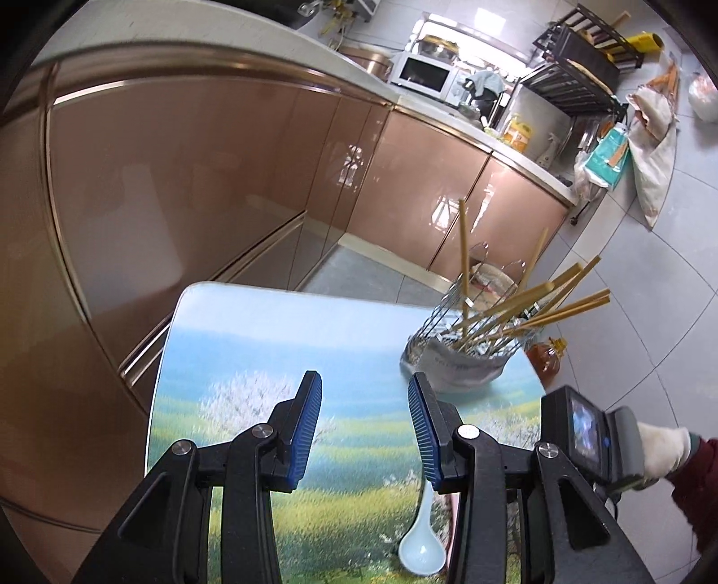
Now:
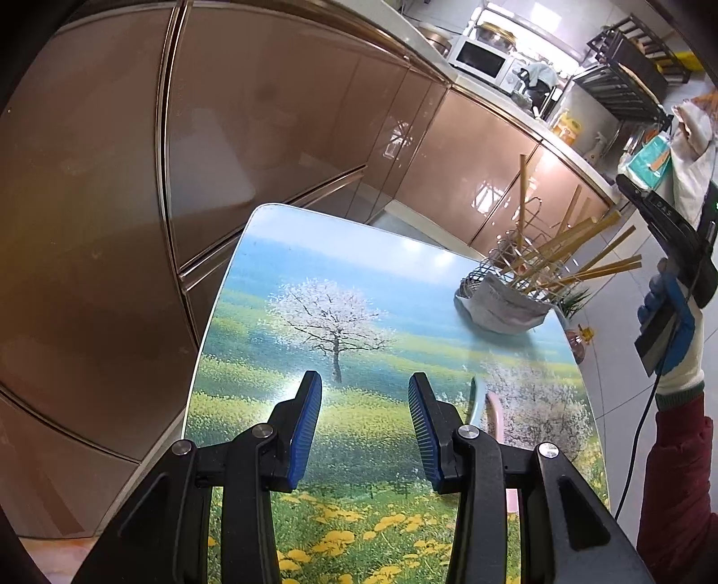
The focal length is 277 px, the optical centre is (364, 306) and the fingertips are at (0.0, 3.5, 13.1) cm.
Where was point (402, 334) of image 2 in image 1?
[341, 419]
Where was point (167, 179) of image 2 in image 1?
[75, 279]
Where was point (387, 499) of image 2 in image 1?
[343, 582]
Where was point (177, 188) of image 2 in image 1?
[92, 284]
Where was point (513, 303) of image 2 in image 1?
[463, 366]
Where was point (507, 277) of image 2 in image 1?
[455, 336]
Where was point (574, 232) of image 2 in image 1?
[523, 295]
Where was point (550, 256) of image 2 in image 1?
[499, 317]
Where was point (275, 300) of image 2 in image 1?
[207, 403]
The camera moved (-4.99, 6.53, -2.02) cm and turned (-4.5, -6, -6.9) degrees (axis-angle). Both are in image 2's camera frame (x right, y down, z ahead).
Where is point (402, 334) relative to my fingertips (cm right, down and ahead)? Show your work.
Same point in image 1: (341, 419)
Lens distortion: too large to triangulate
Depth ~ 30.7 cm
Right of the camera = (x - centre x) * depth / focal length = (402 - 364) * 30.7 / 277 = 4.2 cm
Down from the camera = (y - centre y) * depth / focal length = (334 - 306) * 30.7 / 277 = 3.1 cm
From the fingertips = (right, down, depth) - fingertips = (4.2, 3.1, 30.7) - (0.0, 3.5, 13.1) = (4.2, -0.4, 17.6) cm
Between the fingers? no
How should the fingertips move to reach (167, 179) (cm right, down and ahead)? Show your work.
Same point in image 1: (75, 279)
Lens distortion: too large to triangulate
Depth ~ 19.1 cm
Right of the camera ~ -18.5 cm
Down from the camera ~ -11.9 cm
From the fingertips = (right, down, depth) - fingertips = (-18.5, -11.9, 19.1) - (0.0, 3.5, 13.1) = (-18.5, -15.4, 6.0) cm
Between the fingers? no
